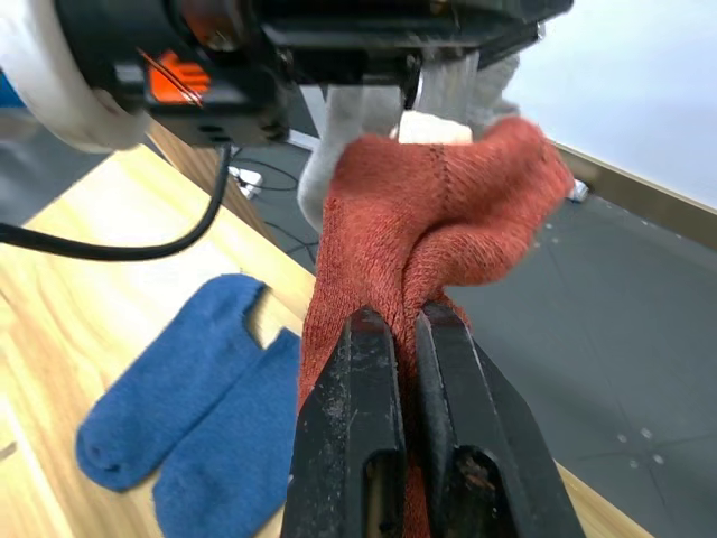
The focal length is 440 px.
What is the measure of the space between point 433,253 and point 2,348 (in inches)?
17.37

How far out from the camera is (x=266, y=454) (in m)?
0.288

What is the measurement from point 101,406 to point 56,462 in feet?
0.162

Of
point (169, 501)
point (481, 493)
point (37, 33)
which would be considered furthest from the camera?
point (169, 501)

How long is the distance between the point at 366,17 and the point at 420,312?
0.063 meters

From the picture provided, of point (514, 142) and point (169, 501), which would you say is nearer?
point (514, 142)

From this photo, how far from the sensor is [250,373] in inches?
12.48

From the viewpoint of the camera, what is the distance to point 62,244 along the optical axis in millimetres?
129

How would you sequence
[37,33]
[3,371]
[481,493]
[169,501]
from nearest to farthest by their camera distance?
[481,493] < [37,33] < [169,501] < [3,371]

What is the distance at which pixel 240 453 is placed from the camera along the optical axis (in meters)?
0.292

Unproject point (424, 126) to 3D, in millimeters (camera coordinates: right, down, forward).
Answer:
(18, -41, 124)

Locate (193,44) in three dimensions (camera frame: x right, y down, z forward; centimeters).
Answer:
(-3.6, -5.0, 9.5)

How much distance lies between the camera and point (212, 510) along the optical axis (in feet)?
0.869

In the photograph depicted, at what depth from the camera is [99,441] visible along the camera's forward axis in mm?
298

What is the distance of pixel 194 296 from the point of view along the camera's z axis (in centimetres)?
35.7

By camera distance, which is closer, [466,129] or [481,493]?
[481,493]

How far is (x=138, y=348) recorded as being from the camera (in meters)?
0.348

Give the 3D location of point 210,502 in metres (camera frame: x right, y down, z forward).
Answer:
(-0.092, 0.143, 0.267)

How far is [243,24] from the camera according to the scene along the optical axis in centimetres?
8.8

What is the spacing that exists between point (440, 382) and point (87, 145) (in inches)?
4.24

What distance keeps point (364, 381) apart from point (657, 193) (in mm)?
1203

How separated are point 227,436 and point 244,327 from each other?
7.8 cm

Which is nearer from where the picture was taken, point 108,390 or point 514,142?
point 514,142
